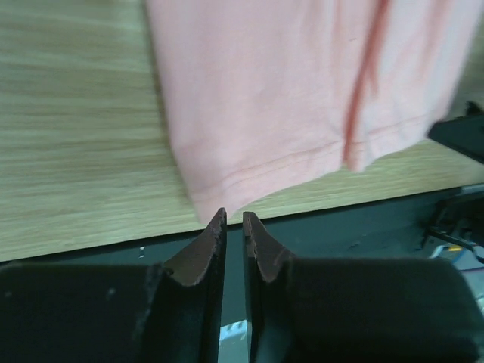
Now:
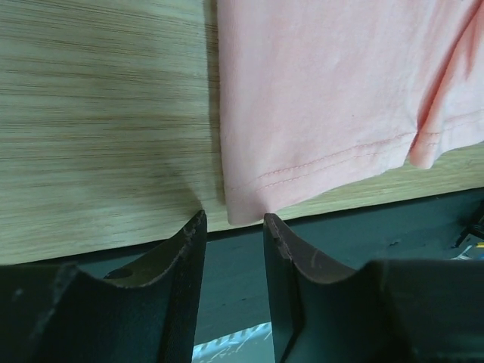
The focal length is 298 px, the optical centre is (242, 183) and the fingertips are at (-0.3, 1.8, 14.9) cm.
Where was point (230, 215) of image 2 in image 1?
[198, 216]
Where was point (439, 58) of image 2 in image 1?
[349, 83]
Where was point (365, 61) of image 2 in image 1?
[283, 88]
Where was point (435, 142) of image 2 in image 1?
[362, 150]
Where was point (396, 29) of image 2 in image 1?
[304, 63]
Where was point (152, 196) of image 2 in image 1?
[121, 202]
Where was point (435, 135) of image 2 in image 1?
[361, 144]
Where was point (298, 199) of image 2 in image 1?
[246, 201]
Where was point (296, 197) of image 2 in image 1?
[243, 199]
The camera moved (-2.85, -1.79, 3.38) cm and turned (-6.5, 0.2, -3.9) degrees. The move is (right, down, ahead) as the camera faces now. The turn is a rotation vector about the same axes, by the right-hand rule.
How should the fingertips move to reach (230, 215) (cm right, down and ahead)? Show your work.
In image 1: (198, 216)
Lens distortion: small
Without the rotation = (198, 216) rotated by (6.5, -0.2, 3.9) degrees = (196, 179)
Shift in y = 179 - 215 = -36 px
Pixels from centre = 179 - 183 = -4 px
Depth = (focal length * move down - pixels from centre * move ahead) / shift = (298 * (-1.79) - (-4) * 3.38) / (-36) = (-533.42 - (-13.52)) / (-36) = -519.9 / (-36) = 14.4 cm
Right of the camera = (x - centre x) * depth / focal length = (230 - 242) * 14.4 / 298 = -0.6 cm
Down from the camera = (y - centre y) * depth / focal length = (215 - 183) * 14.4 / 298 = 1.5 cm
From the fingertips = (right, down, depth) - fingertips = (-0.6, 1.5, 14.4) - (-0.3, 1.8, 14.9) = (-0.3, -0.3, -0.5) cm
Between the fingers? yes
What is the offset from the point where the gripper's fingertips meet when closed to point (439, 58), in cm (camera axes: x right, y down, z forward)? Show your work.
In image 1: (349, 83)
Lens distortion: small
Without the rotation = (349, 83) rotated by (6.5, -0.2, 3.9) degrees = (361, 52)
Shift in x = 361 - 439 = -78 px
Pixels from centre = 361 - 242 = 119 px
Depth = (focal length * move right - pixels from centre * move ahead) / shift = (298 * (-2.85) - 119 * 3.38) / (-78) = (-849.3 - 402.22) / (-78) = -1251.52 / (-78) = 16.0 cm
Right of the camera: about 10.7 cm
Down from the camera: about -6.8 cm
From the fingertips = (right, down, depth) - fingertips = (10.7, -6.8, 16.0) - (-0.3, 1.8, 14.9) = (11.0, -8.6, 1.1) cm
Between the fingers? no
